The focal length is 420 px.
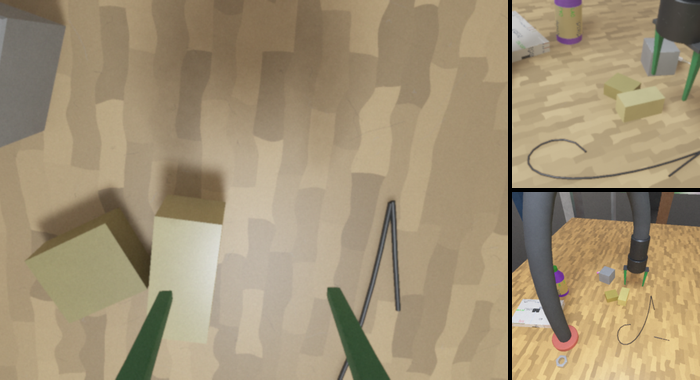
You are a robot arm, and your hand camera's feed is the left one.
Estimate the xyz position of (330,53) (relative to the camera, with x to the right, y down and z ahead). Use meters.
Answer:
(0.039, -0.070, 0.217)

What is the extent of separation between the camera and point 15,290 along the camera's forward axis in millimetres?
259

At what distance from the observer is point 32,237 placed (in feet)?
0.813

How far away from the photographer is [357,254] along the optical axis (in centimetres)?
25.3

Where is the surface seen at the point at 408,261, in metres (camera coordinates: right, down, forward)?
(0.093, 0.043, 0.255)

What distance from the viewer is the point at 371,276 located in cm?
25.8

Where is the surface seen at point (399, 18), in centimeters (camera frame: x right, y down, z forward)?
(7.3, -8.6, 21.2)

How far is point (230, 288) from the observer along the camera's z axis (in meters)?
0.260

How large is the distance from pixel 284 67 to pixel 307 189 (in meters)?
0.068

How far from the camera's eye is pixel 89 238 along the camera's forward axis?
0.222 m

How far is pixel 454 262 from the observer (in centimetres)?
25.6

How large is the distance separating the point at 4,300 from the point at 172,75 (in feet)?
0.578

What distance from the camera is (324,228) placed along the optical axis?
0.813ft

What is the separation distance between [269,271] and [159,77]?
0.129 meters

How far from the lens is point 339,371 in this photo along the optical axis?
280 mm

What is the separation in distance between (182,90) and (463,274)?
19.9 centimetres

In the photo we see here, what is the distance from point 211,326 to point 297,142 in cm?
12.9
